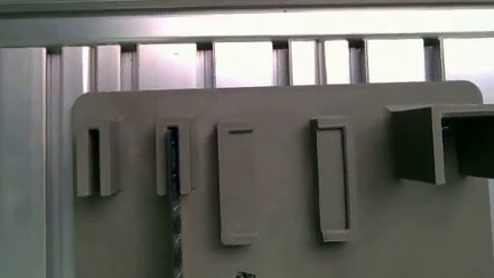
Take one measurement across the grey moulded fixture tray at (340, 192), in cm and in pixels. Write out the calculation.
True size ≈ 20.7 cm
Edges: (77, 239), (491, 230)
Size in pixels = √((491 - 77)² + (239 - 230)²) = 414 px
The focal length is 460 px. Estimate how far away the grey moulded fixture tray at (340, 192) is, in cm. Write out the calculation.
Distance = focal length × true size / size in pixels = 460 × 20.7 / 414 = 23.0 cm
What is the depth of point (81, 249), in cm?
22.6
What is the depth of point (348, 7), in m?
0.239
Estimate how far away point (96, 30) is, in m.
0.238
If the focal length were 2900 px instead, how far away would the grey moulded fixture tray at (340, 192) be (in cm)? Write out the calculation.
Distance = focal length × true size / size in pixels = 2900 × 20.7 / 414 = 145.0 cm
